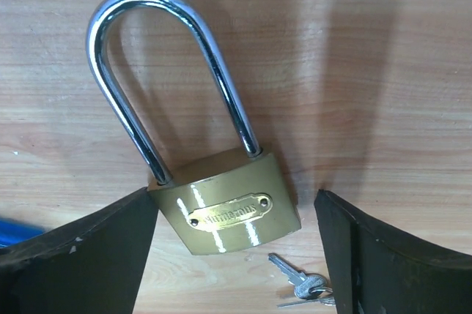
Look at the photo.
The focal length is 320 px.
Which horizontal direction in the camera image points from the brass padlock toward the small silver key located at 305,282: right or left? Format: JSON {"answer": "right"}
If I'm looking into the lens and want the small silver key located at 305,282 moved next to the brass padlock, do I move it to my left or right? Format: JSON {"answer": "right"}
